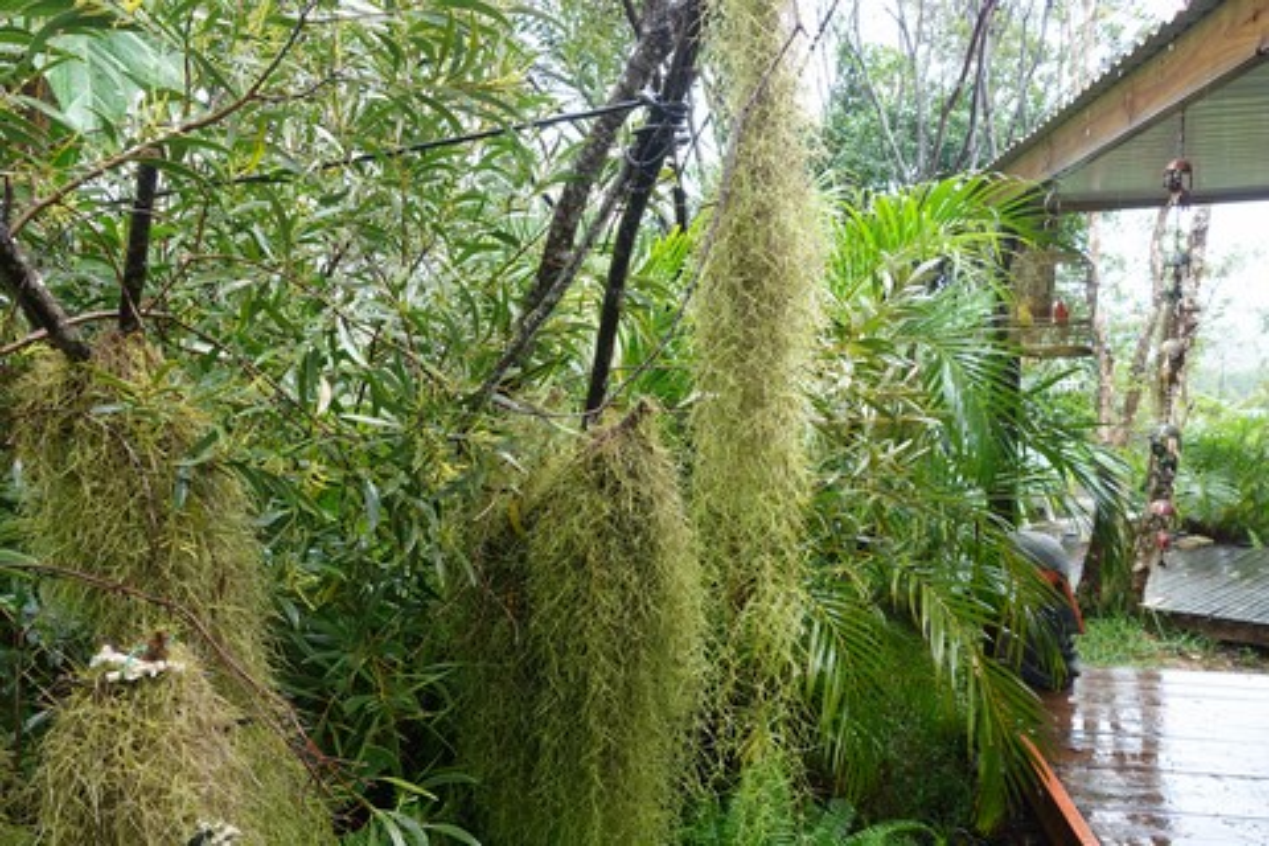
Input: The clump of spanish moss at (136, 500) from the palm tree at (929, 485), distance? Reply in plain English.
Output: Straight-line distance, the clump of spanish moss at (136, 500) to the palm tree at (929, 485): 2.7 meters.
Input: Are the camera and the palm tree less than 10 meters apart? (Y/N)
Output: Y
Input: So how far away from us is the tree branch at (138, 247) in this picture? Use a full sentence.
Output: Seen from the camera, the tree branch at (138, 247) lies at a depth of 3.0 meters.
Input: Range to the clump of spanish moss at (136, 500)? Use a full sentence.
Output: The z-distance from the camera to the clump of spanish moss at (136, 500) is 2.9 meters.
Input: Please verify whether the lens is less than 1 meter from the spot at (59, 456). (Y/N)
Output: N
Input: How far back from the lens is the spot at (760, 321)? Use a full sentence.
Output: Looking through the camera, the spot at (760, 321) is about 3.3 meters away.
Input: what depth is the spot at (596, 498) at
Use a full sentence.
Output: The spot at (596, 498) appears at a camera distance of 3.2 meters.
